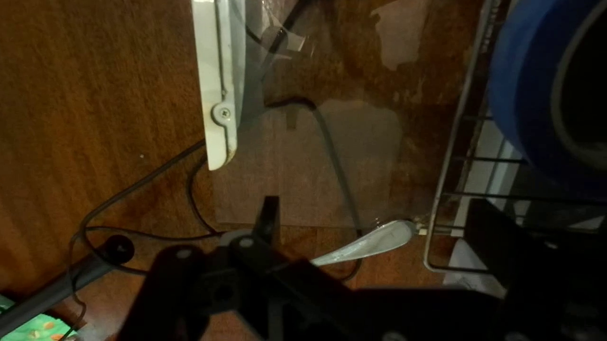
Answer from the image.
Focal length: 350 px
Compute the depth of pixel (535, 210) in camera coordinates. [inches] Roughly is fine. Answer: about 9 in
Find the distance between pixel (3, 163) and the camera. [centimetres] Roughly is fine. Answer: about 28 cm
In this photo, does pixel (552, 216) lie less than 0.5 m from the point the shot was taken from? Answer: yes
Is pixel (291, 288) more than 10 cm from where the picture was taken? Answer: no
